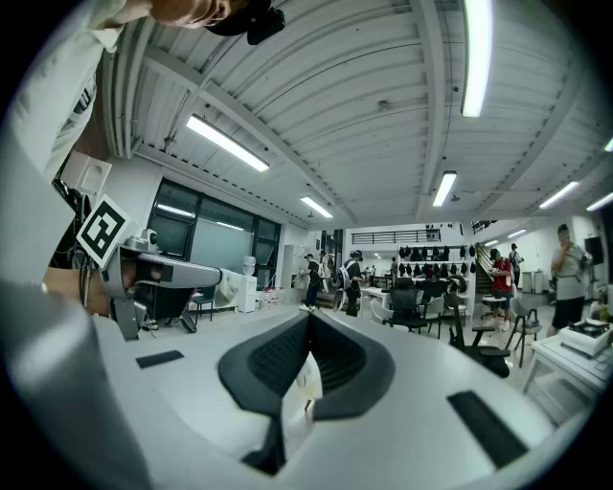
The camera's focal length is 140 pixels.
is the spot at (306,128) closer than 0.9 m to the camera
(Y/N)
N

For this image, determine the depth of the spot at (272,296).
The distance between the lens and the spot at (272,296) is 3.76 m.

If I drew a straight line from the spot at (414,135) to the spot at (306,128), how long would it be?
The spot at (414,135) and the spot at (306,128) sit about 1.37 m from each other.

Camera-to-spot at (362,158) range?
The spot at (362,158) appears at a camera distance of 1.98 m.

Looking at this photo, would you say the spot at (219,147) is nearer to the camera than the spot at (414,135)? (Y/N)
N

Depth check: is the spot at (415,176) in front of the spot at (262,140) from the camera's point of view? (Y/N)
N

